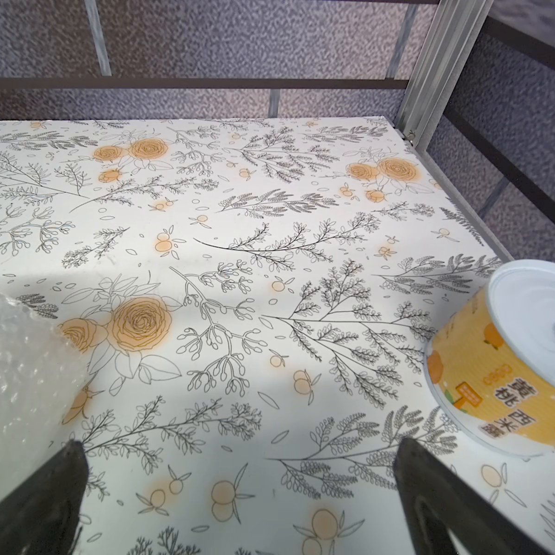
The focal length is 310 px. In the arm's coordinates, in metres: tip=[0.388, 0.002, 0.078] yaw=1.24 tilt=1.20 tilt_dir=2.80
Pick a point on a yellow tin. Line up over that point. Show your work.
Yellow tin: pixel (512, 384)
Going straight down, the gripper lands at: (235, 499)
Gap right in the image ≈ 0.122 m
Gap up in the image ≈ 0.036 m
Image right, in the arm's axes = (cos(yaw), sin(yaw)) = (cos(1.24), sin(1.24)) = (0.325, 0.946)
Image up, in the arm's axes = (-sin(yaw), cos(yaw)) = (-0.946, 0.325)
Move = gap right × image right + gap up × image up = 0.122 × (0.325, 0.946) + 0.036 × (-0.946, 0.325) = (0.006, 0.127) m
New position = tip + move = (0.388, 0.002) + (0.006, 0.127) = (0.394, 0.129) m
Length of the move = √(0.006² + 0.127²) = 0.127 m
Lined up already (within 0.02 m)? 0.127 ≥ 0.02, so no
